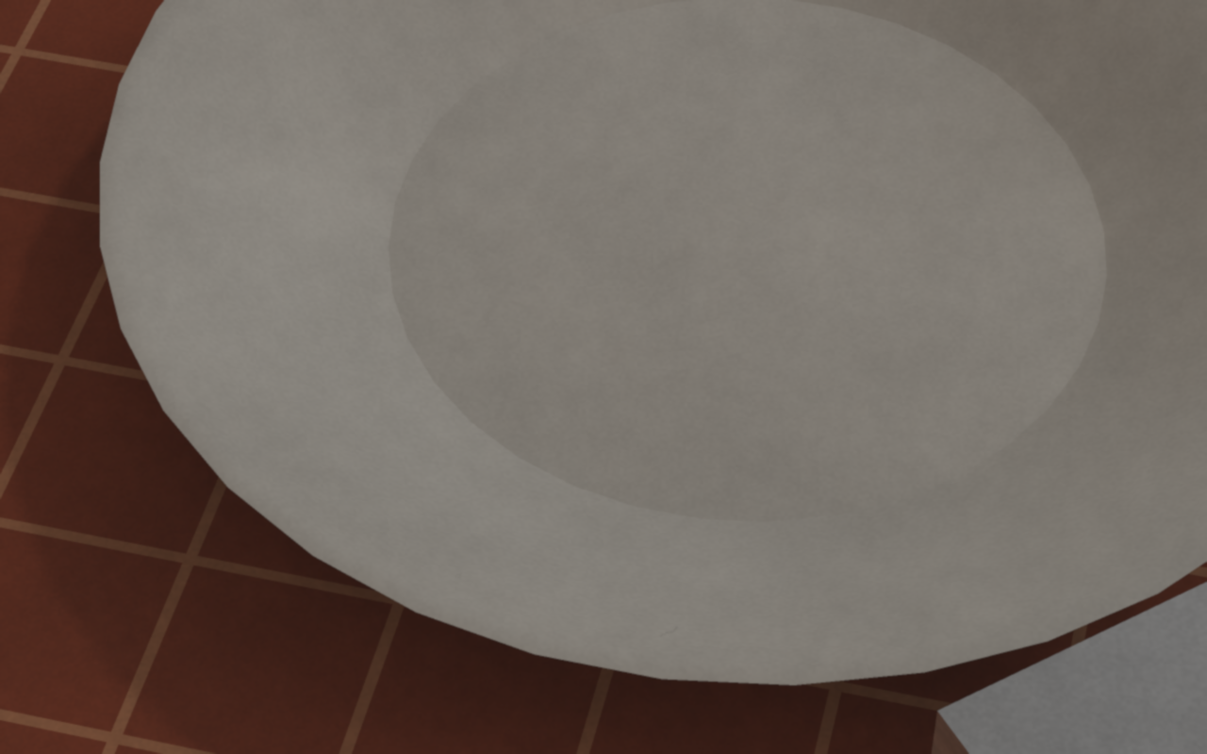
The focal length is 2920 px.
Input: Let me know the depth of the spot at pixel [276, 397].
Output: The camera is 429mm from the spot at pixel [276, 397].
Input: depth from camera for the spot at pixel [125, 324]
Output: That's 428mm.
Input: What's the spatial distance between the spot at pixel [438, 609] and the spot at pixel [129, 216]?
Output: approx 89mm
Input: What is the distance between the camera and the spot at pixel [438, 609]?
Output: Close to 394mm.
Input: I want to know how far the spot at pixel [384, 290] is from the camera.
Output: Roughly 458mm.
